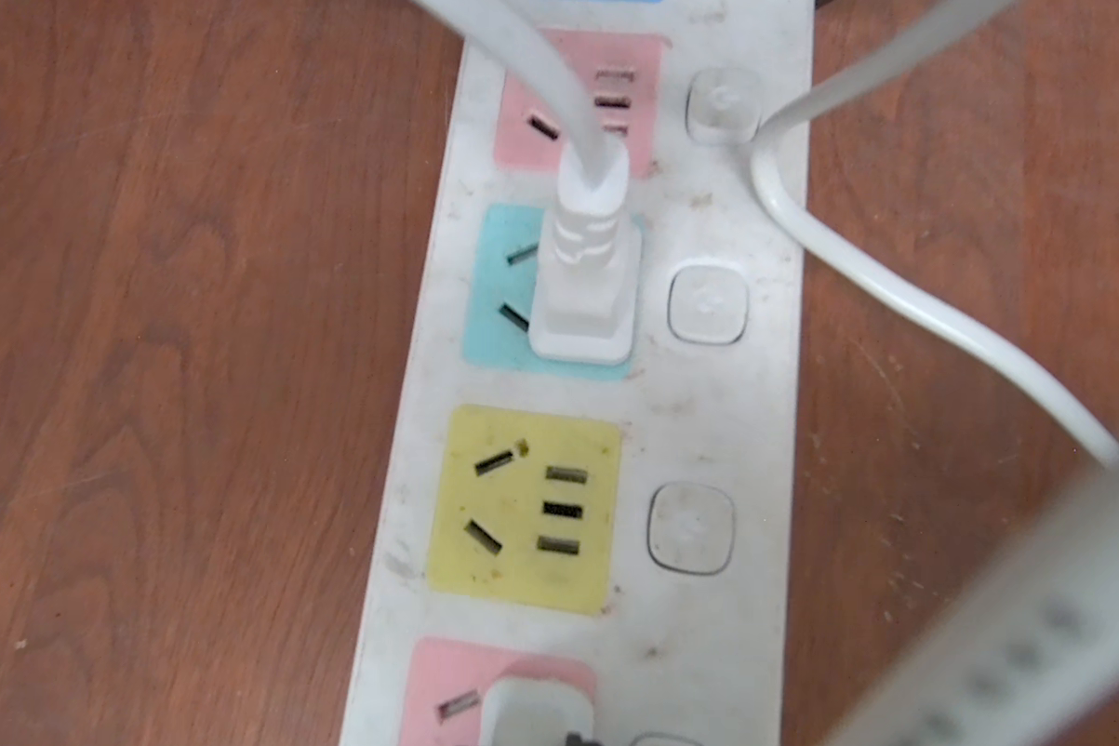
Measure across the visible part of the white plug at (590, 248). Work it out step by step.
True span ≈ 2.0 cm
Edges: (539, 243), (640, 253)
Span in the image = sqrt((640 - 539)^2 + (253 - 243)^2) = 101 px
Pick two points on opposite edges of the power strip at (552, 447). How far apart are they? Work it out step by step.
True span ≈ 7.8 cm
Edges: (397, 422), (791, 487)
Span in the image = sqrt((791 - 397)^2 + (487 - 422)^2) = 399 px
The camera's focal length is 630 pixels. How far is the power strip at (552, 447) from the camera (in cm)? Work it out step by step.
Distance from the camera = focal length * true span / span in the image = 630 * 7.8 / 399 = 12.3 cm
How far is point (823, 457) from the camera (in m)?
0.145
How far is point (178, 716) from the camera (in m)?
0.145
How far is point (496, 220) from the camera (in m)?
0.135
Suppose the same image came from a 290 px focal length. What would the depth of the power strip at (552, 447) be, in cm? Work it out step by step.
Distance from the camera = focal length * true span / span in the image = 290 * 7.8 / 399 = 5.7 cm
